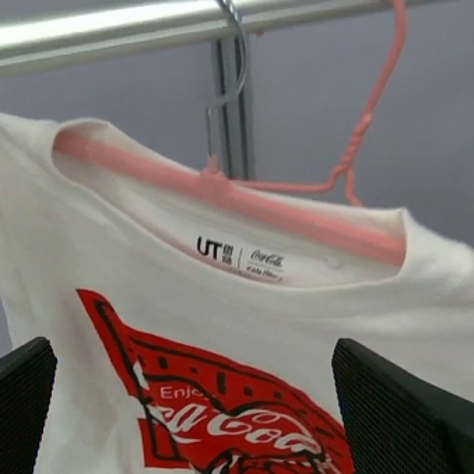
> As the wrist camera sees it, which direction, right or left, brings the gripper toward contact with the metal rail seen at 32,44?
left
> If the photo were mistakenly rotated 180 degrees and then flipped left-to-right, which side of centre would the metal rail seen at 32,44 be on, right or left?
left
